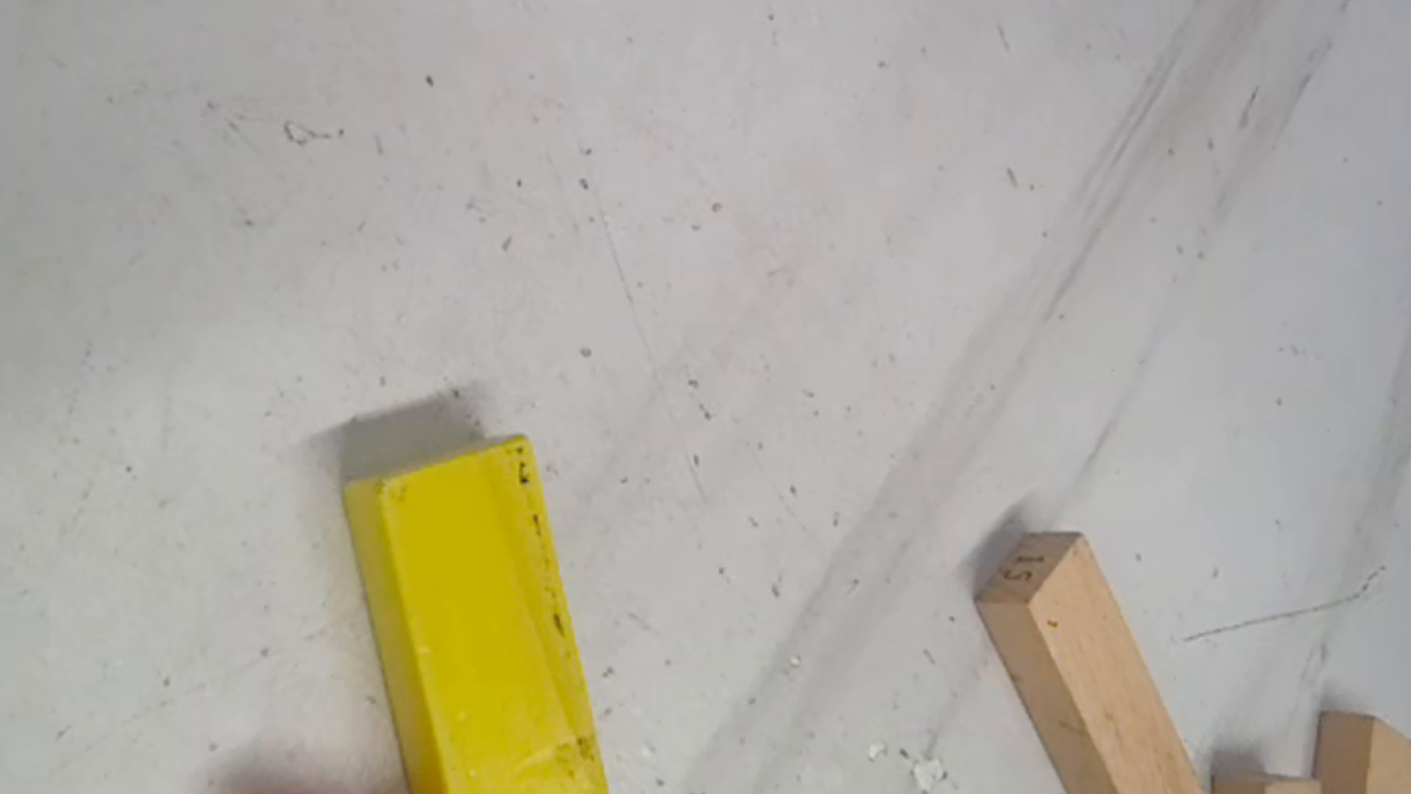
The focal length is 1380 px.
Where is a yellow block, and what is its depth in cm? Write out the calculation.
Position in the image: (454, 531)
Edge pixels: (409, 783), (596, 740)
Span in the image = √((596 − 409)² + (783 − 740)²) = 192 px
Physical span ≈ 3.1 cm
Depth = focal length × physical span ÷ span in the image = 1380 × 3.1 ÷ 192 = 22.3 cm
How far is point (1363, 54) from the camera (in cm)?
41.8
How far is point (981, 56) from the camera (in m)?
0.32
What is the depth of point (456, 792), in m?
0.21
